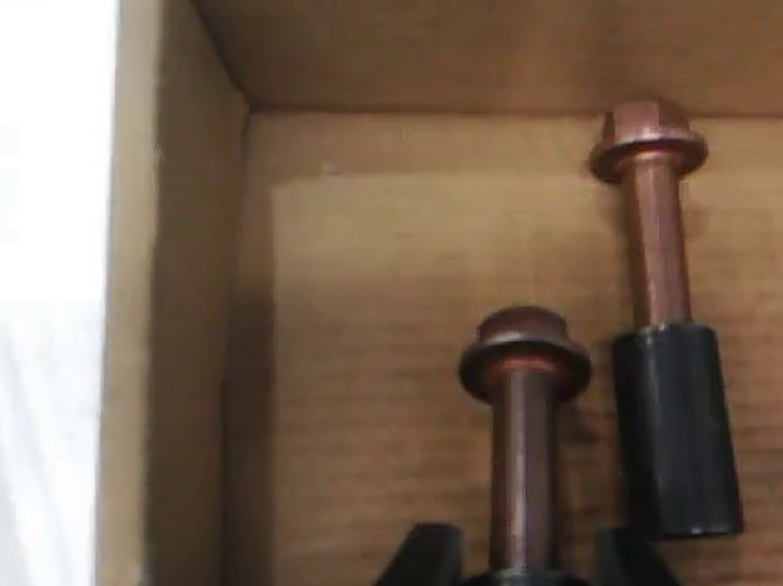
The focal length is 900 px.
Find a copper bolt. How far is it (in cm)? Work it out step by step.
Pixel: (648, 146)
Endpoints: (634, 304), (654, 101)
Apparent span = √((654 − 634)² + (304 − 101)²) = 204 px
Physical span ≈ 3.6 cm
Depth = focal length × physical span / apparent span = 900 × 3.6 / 204 = 15.9 cm
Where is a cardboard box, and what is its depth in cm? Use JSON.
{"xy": [356, 134], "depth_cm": 16.0}
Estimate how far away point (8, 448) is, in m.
0.137
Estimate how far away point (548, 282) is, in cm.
15.9
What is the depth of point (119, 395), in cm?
10.4
